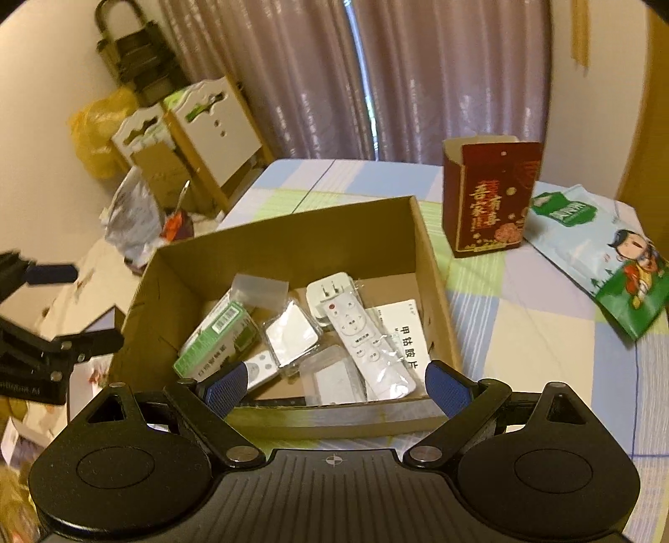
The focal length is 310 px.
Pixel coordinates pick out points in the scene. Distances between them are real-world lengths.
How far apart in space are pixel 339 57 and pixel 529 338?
53.51 inches

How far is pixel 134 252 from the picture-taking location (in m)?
0.978

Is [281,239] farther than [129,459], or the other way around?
[281,239]

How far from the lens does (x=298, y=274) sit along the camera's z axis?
40.5 centimetres

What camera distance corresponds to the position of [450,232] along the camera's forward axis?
1.302 feet

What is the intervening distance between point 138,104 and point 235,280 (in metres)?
1.387

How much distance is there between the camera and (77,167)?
1.059m

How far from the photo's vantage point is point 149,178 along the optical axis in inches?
40.49

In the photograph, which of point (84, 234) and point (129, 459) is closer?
point (129, 459)

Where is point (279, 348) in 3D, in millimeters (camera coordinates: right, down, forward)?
(-61, 67, 346)

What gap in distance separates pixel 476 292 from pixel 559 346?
5.02 inches

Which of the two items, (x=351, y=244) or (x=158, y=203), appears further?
(x=158, y=203)

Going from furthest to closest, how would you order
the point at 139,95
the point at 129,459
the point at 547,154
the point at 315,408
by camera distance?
the point at 139,95, the point at 547,154, the point at 315,408, the point at 129,459

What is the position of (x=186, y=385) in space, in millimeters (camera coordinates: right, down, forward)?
(-46, 30, 87)

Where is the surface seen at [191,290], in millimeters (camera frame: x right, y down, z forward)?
(-212, 2, 432)

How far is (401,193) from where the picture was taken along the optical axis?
506 millimetres

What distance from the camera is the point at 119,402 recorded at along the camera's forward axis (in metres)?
0.070

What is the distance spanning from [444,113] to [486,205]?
1.132 meters

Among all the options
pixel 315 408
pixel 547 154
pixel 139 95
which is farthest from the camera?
pixel 139 95

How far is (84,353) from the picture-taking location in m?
0.137

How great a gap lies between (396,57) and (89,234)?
5.606ft

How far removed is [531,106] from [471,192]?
109.2 centimetres

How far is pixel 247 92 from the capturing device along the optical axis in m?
1.383
